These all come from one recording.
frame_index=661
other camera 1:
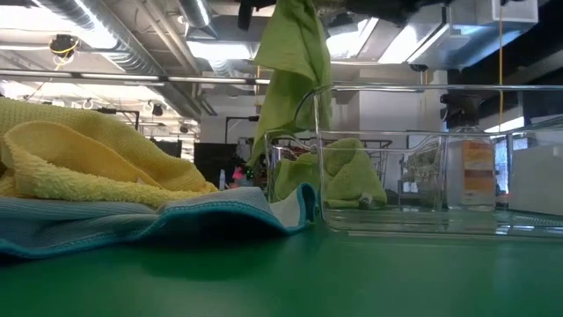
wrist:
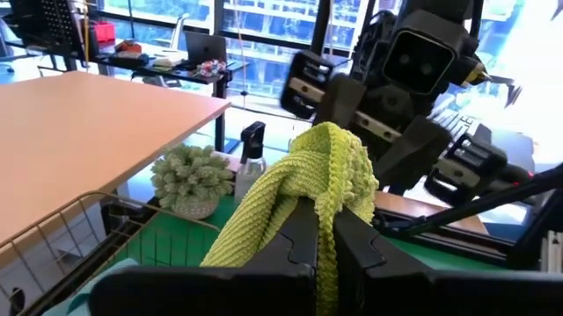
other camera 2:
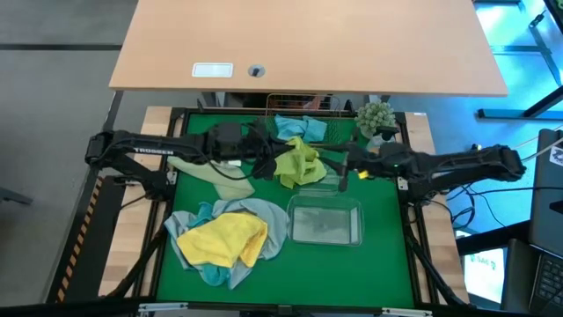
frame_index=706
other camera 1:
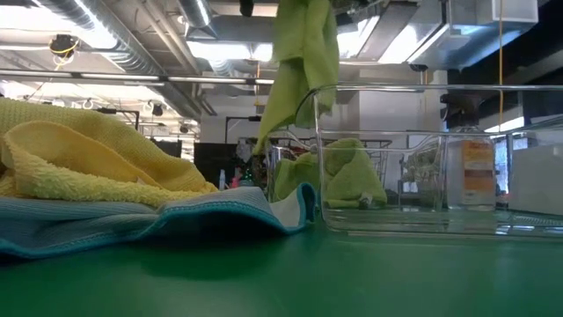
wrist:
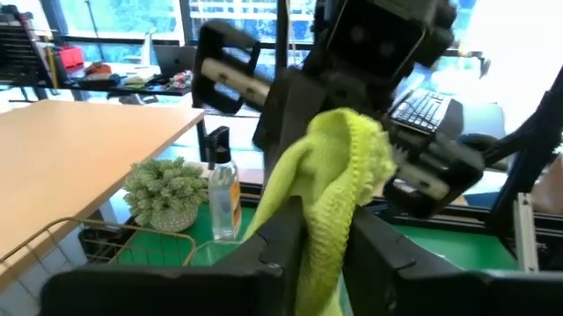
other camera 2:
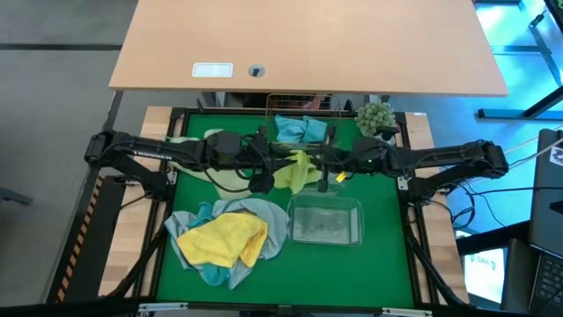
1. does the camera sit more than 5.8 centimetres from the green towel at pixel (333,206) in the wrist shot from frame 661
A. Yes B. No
A
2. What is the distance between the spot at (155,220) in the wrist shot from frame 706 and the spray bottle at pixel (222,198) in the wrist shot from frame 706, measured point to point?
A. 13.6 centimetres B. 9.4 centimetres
A
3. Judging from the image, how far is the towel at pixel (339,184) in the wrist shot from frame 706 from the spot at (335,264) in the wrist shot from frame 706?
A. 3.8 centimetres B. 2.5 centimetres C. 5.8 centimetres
B
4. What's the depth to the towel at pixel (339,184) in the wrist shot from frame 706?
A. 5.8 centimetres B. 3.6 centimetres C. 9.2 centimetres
C
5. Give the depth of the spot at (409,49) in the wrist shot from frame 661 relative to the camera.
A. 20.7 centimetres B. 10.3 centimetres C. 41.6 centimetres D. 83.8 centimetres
A
